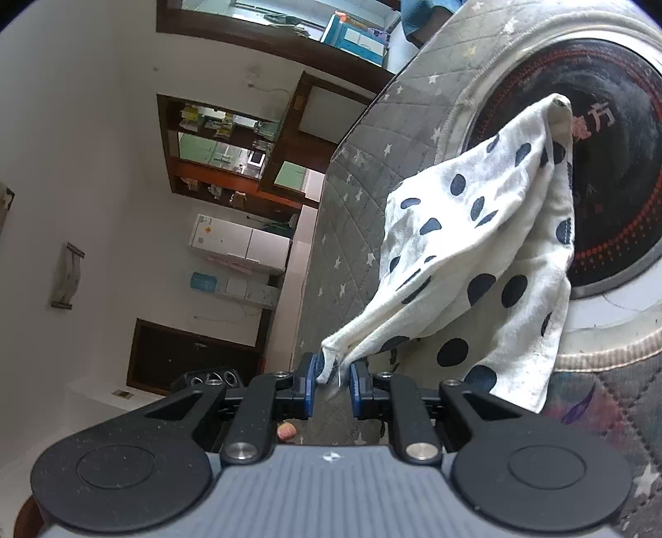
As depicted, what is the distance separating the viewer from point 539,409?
13.5 centimetres

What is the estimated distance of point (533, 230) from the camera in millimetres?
164

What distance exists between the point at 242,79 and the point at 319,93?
26.42 inches

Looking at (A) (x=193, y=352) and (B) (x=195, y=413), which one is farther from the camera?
(A) (x=193, y=352)

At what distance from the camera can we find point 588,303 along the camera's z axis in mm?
134

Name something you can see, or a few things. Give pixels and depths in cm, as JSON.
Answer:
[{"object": "cabinet", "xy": [232, 166], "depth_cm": 362.3}]

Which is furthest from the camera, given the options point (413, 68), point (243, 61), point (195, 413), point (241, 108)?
point (241, 108)

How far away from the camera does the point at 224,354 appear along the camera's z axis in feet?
13.01

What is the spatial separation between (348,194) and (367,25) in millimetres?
3428

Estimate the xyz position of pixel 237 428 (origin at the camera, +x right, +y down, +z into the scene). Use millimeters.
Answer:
(-22, 32, 63)

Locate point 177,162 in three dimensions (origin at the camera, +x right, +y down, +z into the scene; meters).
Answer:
(-1.959, -1.596, 3.300)

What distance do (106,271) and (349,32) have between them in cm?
393.6

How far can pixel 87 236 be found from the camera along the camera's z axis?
8.304 ft

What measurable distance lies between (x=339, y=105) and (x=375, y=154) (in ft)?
6.98

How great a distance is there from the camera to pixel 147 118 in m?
2.46

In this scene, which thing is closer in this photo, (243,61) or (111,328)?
(243,61)

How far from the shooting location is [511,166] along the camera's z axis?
185 millimetres

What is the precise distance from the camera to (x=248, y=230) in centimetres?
390.4
